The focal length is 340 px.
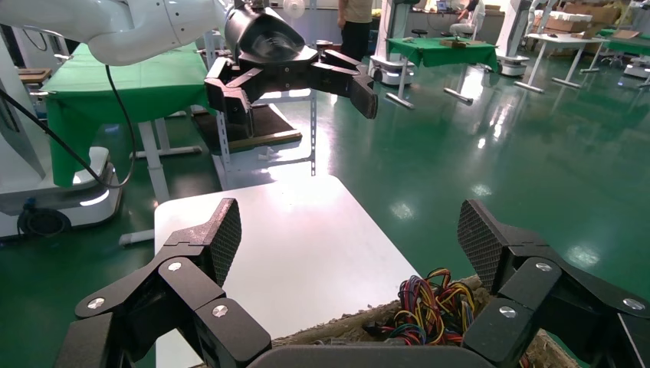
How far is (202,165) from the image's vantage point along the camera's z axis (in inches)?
96.67

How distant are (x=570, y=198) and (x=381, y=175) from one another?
4.317 feet

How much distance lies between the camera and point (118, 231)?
186.2cm

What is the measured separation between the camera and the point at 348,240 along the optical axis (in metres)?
0.804

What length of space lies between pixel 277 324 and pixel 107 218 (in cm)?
174.1

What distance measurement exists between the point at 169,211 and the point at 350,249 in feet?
1.767

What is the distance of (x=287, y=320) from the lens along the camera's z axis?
61.7cm

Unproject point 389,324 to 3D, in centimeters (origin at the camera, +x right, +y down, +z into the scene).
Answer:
(7.5, 16.3, 39.8)

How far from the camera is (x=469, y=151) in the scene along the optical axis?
2.860 metres

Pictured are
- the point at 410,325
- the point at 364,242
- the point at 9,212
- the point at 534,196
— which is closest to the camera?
the point at 410,325

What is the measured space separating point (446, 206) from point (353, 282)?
5.462ft

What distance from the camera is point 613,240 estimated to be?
1949 mm

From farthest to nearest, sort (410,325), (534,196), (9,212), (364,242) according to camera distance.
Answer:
1. (534,196)
2. (9,212)
3. (364,242)
4. (410,325)

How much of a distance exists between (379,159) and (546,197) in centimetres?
121.6

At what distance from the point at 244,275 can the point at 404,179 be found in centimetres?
193.2

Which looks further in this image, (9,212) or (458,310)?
(9,212)

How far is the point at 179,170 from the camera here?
2396mm

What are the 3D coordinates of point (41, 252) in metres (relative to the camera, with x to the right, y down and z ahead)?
(-1.483, 0.336, 1.715)

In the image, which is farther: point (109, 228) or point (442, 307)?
point (109, 228)

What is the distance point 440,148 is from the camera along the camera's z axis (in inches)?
114.44

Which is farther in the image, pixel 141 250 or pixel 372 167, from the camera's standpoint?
pixel 372 167

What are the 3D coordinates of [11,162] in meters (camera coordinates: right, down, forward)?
(-1.505, -0.122, 1.582)

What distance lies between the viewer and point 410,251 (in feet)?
6.054
